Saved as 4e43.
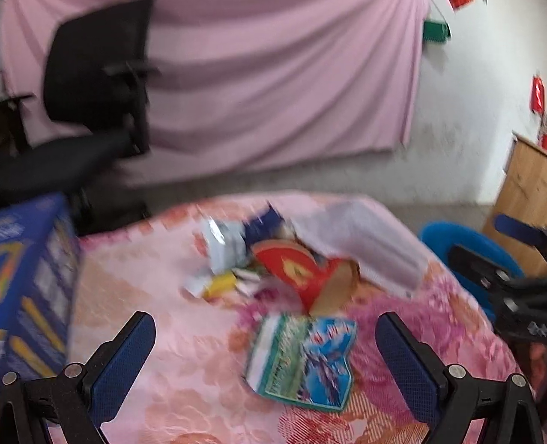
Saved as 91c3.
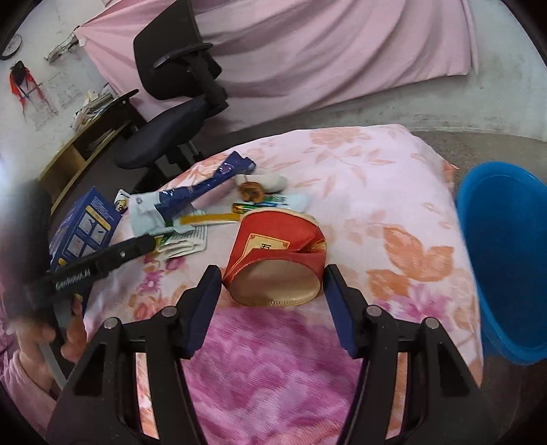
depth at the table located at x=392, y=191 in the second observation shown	6.0 inches.
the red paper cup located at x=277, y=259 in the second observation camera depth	4.0 inches.
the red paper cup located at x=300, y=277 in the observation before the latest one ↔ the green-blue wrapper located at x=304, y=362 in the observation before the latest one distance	2.5 inches.
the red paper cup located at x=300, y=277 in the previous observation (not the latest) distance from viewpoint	7.2 inches.
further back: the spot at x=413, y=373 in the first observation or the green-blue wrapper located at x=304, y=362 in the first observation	The green-blue wrapper located at x=304, y=362 in the first observation.
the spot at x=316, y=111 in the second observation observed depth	35.5 inches.
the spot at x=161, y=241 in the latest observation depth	7.0 inches.
